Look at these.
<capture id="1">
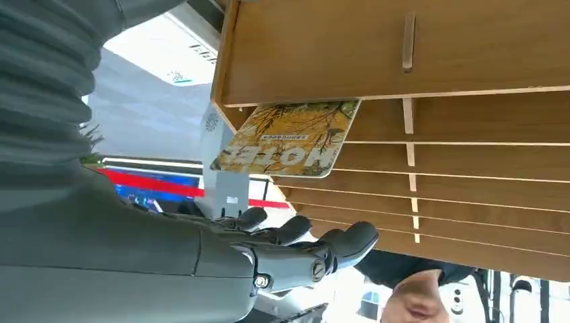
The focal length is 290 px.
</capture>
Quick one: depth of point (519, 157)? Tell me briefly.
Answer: It's roughly 132 millimeters from the lens.
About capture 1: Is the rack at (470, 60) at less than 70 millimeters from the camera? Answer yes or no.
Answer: No.
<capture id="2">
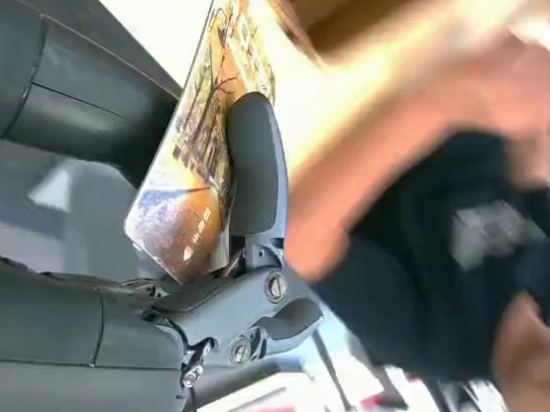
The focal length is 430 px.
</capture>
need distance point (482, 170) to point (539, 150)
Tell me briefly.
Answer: It's about 127 millimeters.
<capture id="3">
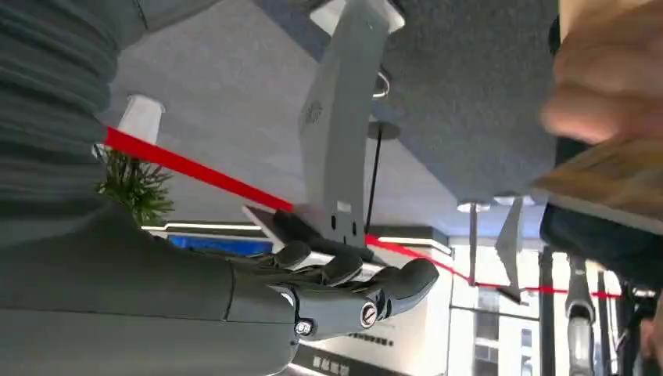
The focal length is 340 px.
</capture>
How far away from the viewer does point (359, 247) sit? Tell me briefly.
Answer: About 1183 millimeters.
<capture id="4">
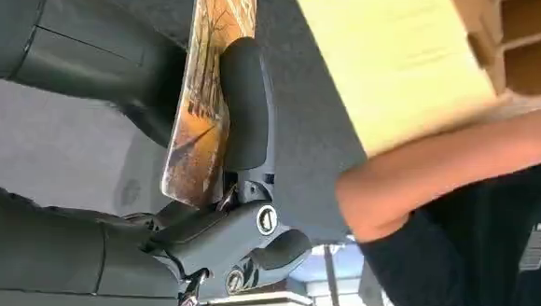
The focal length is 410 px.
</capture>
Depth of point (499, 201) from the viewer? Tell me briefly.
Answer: Roughly 783 millimeters.
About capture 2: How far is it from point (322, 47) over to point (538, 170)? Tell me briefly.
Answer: Roughly 802 millimeters.
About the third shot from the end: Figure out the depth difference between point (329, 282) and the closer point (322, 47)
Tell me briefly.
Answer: Roughly 455 millimeters.
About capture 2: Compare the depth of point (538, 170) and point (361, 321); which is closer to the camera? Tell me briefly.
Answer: That would be point (361, 321).
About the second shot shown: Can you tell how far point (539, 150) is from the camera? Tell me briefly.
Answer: Around 881 millimeters.
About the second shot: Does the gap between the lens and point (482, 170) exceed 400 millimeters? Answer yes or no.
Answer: Yes.
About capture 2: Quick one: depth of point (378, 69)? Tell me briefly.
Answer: Close to 502 millimeters.
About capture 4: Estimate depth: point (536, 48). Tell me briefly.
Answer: Looks like 235 millimeters.
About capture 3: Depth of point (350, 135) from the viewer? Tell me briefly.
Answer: 1289 millimeters from the camera.
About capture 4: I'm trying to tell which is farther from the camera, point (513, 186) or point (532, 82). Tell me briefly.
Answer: Point (513, 186) is further.
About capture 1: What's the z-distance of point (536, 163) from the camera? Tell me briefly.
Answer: 128 millimeters from the camera.
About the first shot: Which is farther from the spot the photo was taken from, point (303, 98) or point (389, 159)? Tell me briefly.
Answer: Probably point (389, 159).
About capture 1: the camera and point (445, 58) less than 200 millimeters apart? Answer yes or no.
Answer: Yes.
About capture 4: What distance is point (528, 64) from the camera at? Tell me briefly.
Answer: Close to 232 millimeters.
